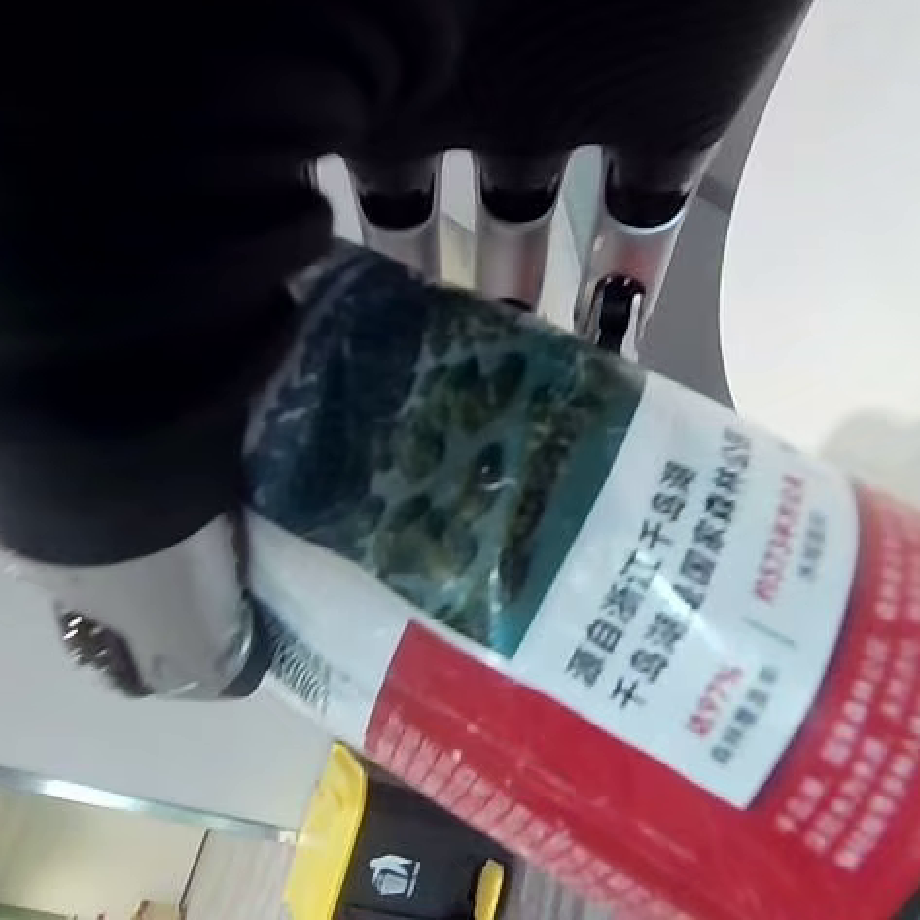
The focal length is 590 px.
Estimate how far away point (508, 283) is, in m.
0.13
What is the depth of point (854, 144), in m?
0.25
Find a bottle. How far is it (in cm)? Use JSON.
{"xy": [695, 668], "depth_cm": 6.9}
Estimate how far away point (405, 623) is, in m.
0.08
